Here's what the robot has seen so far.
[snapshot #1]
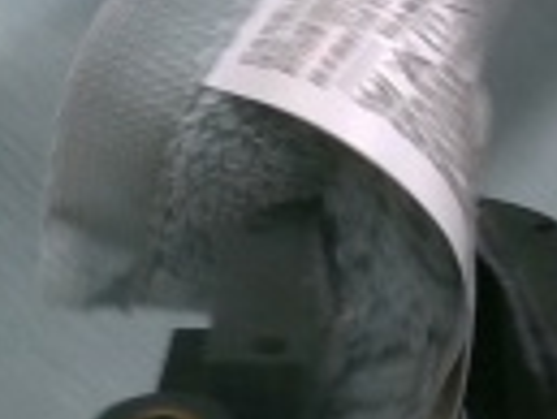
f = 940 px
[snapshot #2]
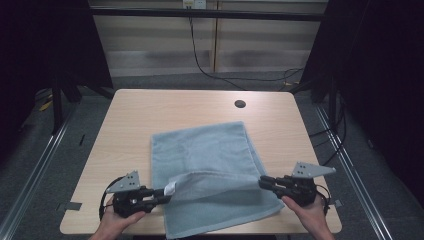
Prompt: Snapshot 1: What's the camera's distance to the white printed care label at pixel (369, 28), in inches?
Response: 3.7 inches

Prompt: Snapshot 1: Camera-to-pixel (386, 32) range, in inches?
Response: 3.7 inches

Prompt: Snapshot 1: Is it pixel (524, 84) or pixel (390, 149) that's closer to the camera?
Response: Pixel (390, 149)

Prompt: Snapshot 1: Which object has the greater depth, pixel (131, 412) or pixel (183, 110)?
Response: Pixel (183, 110)

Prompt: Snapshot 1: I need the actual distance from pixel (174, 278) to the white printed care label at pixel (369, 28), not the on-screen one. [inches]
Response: 1.4 inches

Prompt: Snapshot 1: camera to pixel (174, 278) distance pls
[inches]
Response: 4.3 inches

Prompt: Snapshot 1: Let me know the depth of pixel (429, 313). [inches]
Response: 3.7 inches

